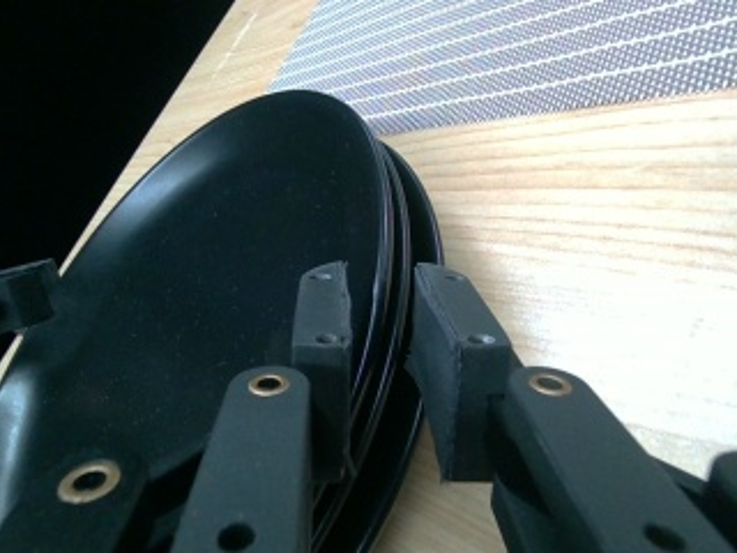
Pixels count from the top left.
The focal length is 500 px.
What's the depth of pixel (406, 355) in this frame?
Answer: Approx. 4.0 in
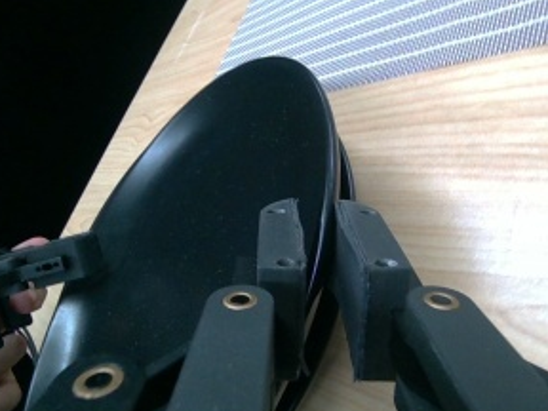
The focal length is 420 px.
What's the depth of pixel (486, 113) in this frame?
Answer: Approx. 6.3 in
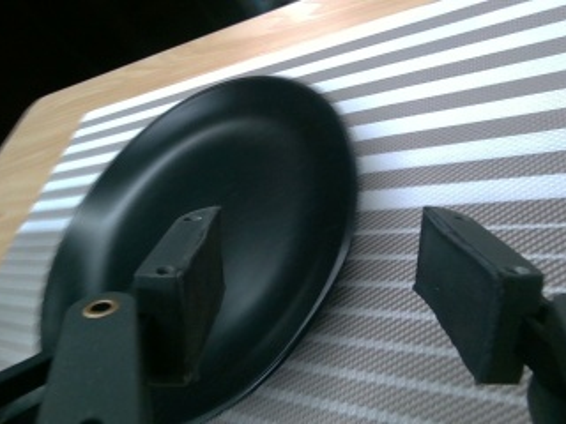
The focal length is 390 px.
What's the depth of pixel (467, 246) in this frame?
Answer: Approx. 3.1 in
